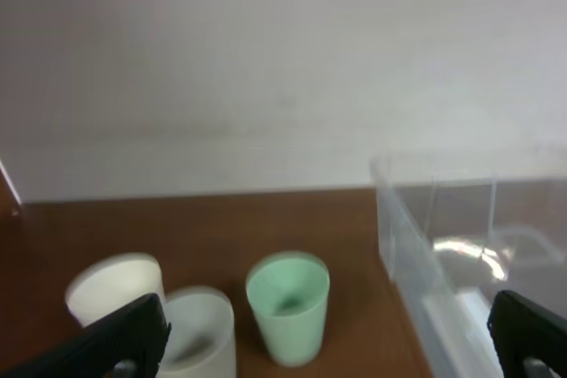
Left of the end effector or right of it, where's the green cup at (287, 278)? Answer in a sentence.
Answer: Relative to the gripper, the green cup at (287, 278) is on the left.
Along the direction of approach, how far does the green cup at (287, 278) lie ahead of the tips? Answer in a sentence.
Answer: The forward offset of the green cup at (287, 278) from the gripper's fingertips along the approach axis is 21.4 centimetres.
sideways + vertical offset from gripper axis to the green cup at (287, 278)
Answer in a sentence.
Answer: The sideways and vertical offset from the gripper's axis to the green cup at (287, 278) is 4.7 centimetres left and 17.2 centimetres down.
